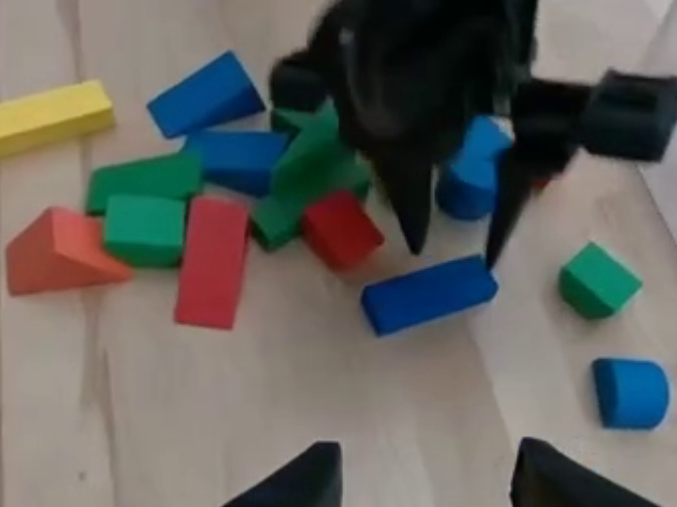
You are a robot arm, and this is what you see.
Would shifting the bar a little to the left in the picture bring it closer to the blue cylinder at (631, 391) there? no
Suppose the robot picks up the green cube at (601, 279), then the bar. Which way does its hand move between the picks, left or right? left
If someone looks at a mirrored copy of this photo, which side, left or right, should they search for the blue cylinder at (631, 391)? left
